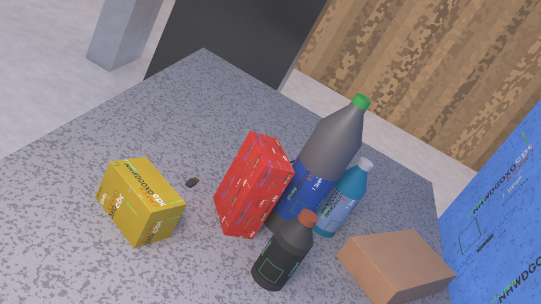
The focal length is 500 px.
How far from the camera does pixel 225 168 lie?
1.07 metres

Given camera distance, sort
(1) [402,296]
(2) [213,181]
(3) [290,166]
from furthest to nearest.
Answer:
1. (2) [213,181]
2. (1) [402,296]
3. (3) [290,166]

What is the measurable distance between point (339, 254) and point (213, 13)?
128.0 centimetres

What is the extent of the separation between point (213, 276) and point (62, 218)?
0.25 metres

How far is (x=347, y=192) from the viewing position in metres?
0.98

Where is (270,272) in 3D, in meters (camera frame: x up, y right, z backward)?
(-0.198, 0.001, -0.808)

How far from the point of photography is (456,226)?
149.4 centimetres

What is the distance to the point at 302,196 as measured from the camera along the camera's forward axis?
0.92m

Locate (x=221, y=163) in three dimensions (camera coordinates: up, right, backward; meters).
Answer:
(-0.025, -0.107, -1.081)

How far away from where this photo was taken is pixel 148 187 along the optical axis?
2.517 ft

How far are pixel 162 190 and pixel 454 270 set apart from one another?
0.93 meters

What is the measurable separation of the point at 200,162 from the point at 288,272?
0.34 meters

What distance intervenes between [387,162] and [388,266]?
2.138ft

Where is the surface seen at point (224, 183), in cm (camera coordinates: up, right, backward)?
(-5.9, -8.6, -93.1)

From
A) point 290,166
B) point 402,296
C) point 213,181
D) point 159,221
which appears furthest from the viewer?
point 213,181

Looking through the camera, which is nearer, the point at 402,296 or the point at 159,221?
the point at 159,221

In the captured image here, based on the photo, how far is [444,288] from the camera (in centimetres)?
110.3

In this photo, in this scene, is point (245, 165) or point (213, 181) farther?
point (213, 181)

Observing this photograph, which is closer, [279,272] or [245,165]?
[279,272]

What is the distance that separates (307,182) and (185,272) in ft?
0.91

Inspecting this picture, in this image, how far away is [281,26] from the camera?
1924mm

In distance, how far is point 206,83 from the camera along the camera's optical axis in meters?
1.39

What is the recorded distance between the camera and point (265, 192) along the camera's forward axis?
852mm
